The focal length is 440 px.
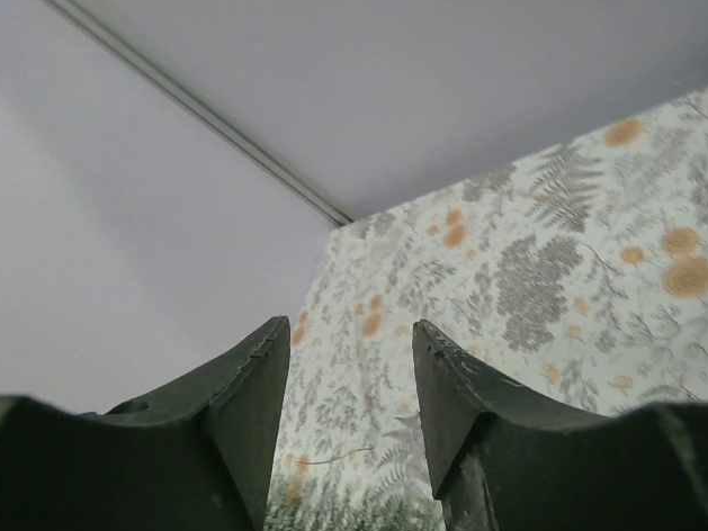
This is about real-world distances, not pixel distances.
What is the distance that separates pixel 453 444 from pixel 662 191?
46.4 centimetres

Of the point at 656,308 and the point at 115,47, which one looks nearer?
the point at 656,308

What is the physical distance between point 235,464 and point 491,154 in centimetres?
68.5

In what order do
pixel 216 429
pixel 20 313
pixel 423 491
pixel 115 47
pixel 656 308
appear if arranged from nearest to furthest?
pixel 216 429 < pixel 656 308 < pixel 423 491 < pixel 20 313 < pixel 115 47

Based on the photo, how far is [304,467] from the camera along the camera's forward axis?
60.8 centimetres

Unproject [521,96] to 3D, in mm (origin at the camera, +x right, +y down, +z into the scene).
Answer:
(225, -227, 587)

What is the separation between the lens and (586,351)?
1.327ft

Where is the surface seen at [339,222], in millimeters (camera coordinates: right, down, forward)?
(-32, -94, 956)

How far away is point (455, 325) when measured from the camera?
54.4 centimetres

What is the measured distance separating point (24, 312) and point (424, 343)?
65.5 cm

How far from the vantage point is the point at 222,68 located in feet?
2.335

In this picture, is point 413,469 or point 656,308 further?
point 413,469

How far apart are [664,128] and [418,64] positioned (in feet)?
1.005

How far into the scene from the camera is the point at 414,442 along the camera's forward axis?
0.492 meters

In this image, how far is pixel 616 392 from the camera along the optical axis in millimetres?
366

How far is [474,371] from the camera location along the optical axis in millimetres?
95

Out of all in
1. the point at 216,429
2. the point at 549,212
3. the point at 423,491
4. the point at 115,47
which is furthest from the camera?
the point at 115,47

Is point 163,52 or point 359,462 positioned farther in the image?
point 163,52

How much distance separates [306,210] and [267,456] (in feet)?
2.736

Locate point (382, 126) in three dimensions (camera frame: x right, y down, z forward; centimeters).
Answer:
(4.6, -22.5, 71.4)

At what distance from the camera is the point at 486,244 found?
0.579 m

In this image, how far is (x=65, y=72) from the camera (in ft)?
2.198

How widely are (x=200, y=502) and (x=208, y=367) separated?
0.036 meters
